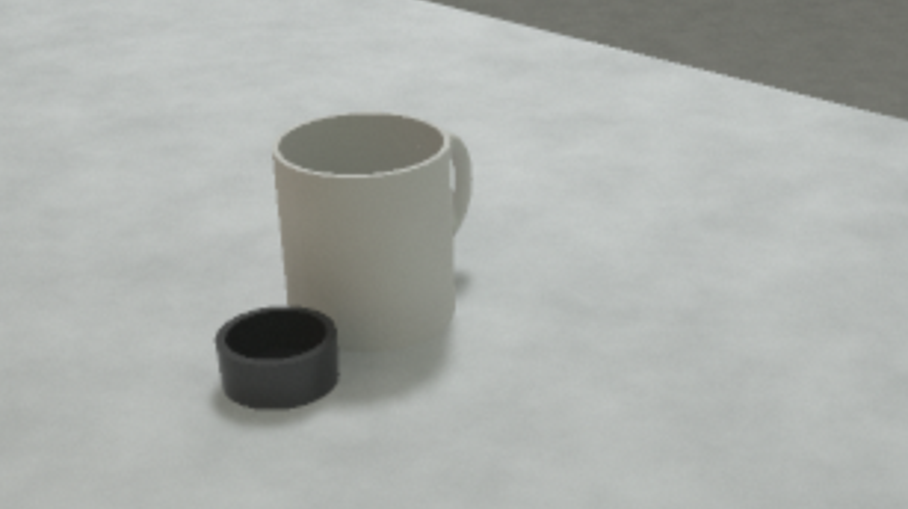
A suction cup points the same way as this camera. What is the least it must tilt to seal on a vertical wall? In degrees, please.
26
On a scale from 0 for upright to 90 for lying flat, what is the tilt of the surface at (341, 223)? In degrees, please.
0
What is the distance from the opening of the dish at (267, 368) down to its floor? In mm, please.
21
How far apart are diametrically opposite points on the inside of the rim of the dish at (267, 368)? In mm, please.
48
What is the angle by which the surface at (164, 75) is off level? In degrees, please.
0
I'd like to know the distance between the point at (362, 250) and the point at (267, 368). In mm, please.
75
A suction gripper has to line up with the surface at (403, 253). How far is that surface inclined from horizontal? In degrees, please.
90
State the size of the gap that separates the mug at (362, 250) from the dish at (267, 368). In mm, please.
6
